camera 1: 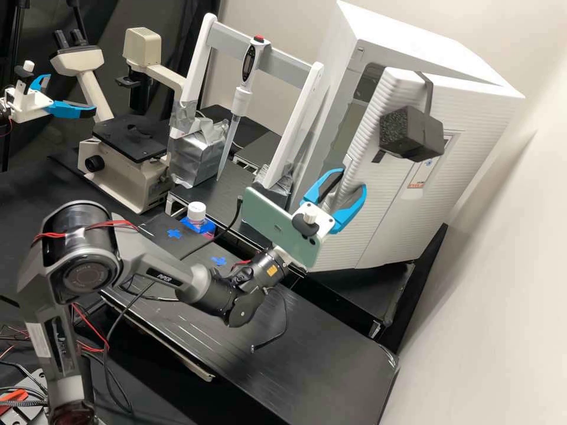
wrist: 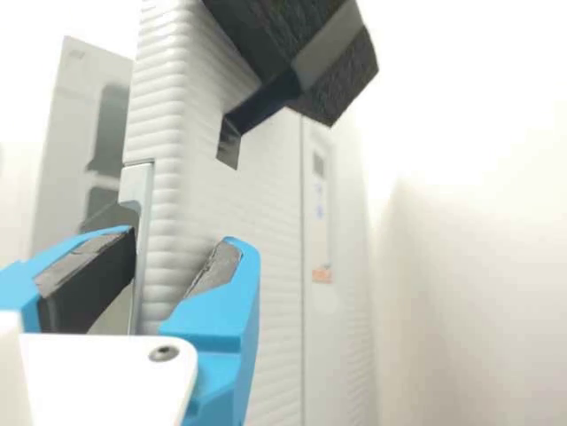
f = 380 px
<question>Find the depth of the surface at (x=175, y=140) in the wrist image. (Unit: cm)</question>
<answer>13.0 centimeters, roughly.</answer>
